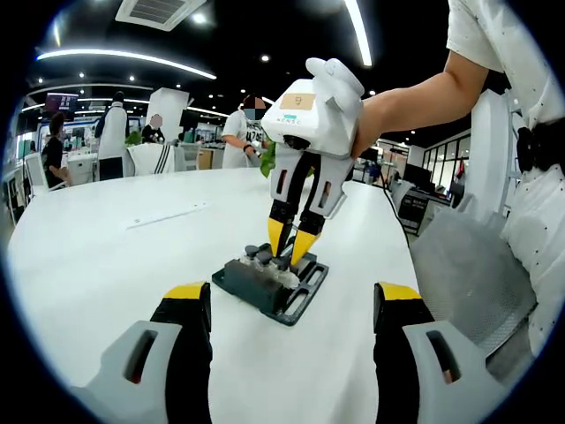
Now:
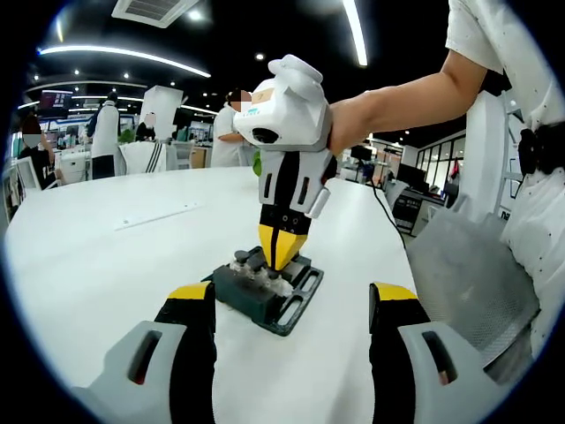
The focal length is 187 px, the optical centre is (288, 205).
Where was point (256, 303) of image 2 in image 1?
[264, 294]
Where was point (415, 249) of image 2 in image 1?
[419, 248]
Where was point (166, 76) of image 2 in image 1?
[171, 78]
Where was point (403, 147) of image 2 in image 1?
[409, 147]
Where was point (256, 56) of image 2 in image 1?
[261, 58]
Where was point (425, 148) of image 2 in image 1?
[431, 148]
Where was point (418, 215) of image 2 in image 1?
[424, 215]
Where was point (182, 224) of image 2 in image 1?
[192, 223]
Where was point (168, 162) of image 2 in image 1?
[176, 163]
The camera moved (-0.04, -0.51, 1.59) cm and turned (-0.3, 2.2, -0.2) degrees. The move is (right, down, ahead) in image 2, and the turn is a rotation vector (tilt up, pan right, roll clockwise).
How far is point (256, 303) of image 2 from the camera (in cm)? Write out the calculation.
Match in image 1: (264, 294)
Lens distortion: too large to triangulate
Estimated depth ~ 18.1 cm
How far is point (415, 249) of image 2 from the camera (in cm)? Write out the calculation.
Match in image 1: (419, 248)
Lens distortion: too large to triangulate
Estimated depth ~ 39.2 cm
